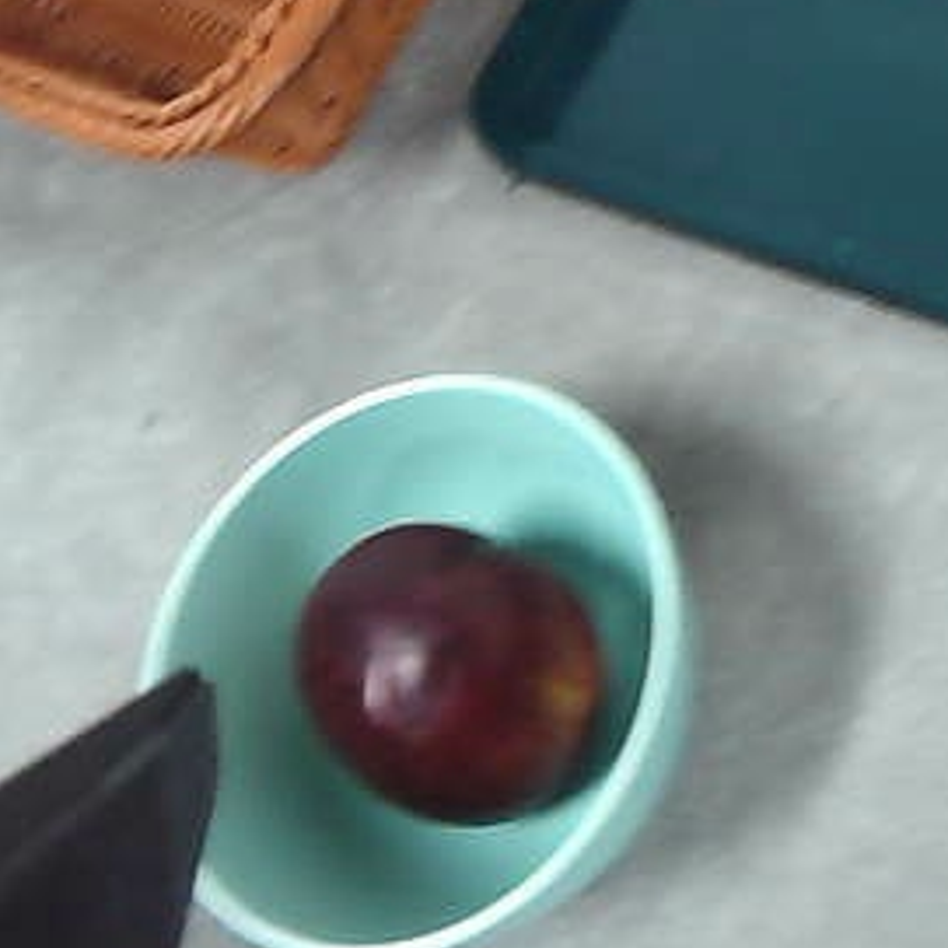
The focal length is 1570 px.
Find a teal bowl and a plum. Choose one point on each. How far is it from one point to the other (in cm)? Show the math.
Teal bowl: pixel (316, 869), depth ≈ 32.6 cm
Plum: pixel (449, 655), depth ≈ 30.6 cm
Difference across the image ≈ 5.6 cm
Depth difference = 32.6 - 30.6 = 2.0 cm
Total distance = √(difference across the image² + depth difference²) = √(5.6² + 2.0²) = 5.9 cm
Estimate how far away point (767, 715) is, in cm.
34.0
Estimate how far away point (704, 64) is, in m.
0.43
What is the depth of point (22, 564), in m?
0.44
